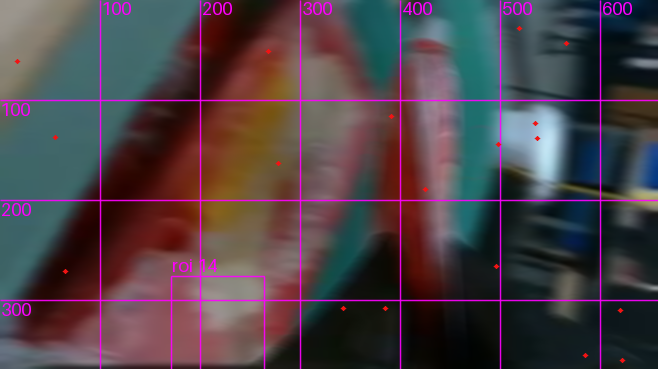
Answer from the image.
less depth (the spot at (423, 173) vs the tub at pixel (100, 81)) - the spot at (423, 173)
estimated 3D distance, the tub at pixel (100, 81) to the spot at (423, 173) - 11.3 cm
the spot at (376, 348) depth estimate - 6.2 cm
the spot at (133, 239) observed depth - 16.2 cm
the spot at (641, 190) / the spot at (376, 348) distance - 279.2 cm
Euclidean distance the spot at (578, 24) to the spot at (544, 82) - 53.8 cm
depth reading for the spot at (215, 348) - 18.6 cm
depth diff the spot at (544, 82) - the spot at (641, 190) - 184.1 cm
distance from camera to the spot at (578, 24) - 409.5 cm
